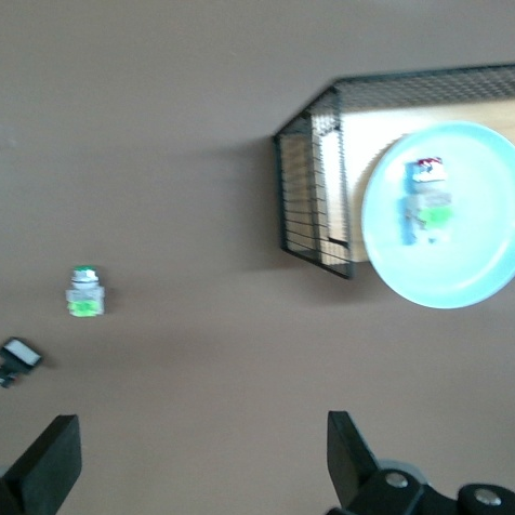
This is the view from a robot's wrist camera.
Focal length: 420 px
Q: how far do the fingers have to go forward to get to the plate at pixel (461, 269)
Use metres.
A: 0.280m
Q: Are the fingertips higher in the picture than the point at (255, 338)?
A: no
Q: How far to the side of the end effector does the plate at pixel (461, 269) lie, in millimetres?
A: 251mm to the right
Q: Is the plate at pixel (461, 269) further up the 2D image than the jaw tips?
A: yes
